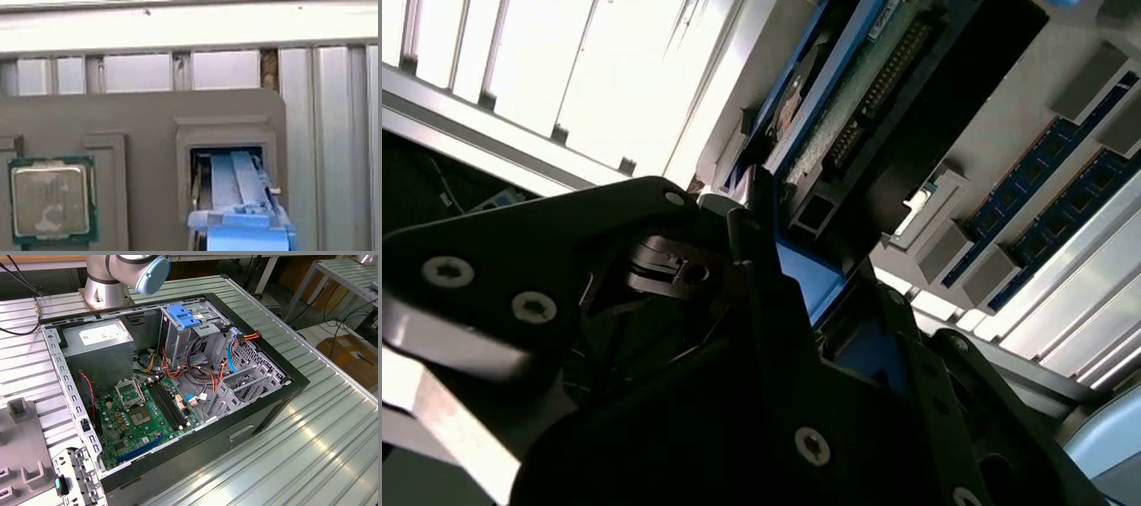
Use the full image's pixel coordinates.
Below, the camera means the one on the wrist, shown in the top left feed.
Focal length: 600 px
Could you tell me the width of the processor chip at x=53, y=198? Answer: 3.7 centimetres
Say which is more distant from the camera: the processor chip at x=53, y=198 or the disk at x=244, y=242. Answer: the processor chip
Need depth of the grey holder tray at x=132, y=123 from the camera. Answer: 26.9 centimetres
